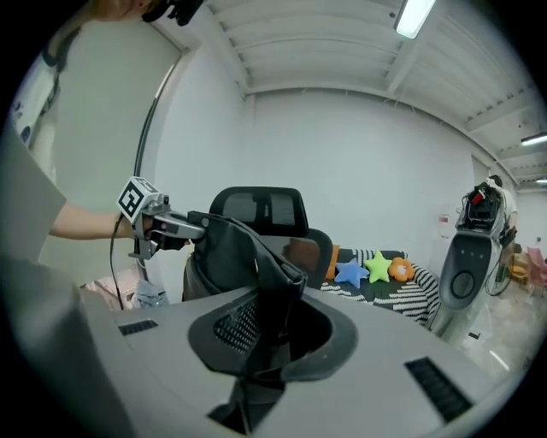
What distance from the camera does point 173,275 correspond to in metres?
0.77

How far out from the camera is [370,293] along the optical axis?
0.93 m

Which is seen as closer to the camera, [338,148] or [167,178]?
[167,178]

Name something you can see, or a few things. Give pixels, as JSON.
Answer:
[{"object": "tall grey machine", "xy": [467, 265]}, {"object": "striped couch", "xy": [411, 294]}]

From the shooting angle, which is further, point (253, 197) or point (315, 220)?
point (315, 220)

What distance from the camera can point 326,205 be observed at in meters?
1.46

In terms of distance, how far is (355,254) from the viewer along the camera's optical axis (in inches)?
53.30

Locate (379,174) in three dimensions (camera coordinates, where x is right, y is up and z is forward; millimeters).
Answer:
(1249, 551, 1287)

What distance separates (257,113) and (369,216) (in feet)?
6.59

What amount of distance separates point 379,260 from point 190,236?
170.4 centimetres

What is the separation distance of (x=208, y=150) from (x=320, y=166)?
4.013 feet

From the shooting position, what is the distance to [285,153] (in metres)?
1.50

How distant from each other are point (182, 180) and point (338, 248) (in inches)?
62.45

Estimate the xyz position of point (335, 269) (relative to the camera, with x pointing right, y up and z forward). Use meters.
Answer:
(0.657, -0.547, 1.321)

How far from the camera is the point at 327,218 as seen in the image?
4.824 feet

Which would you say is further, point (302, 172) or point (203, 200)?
point (302, 172)

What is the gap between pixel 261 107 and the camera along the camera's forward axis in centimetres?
148.4

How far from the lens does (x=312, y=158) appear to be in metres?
1.44
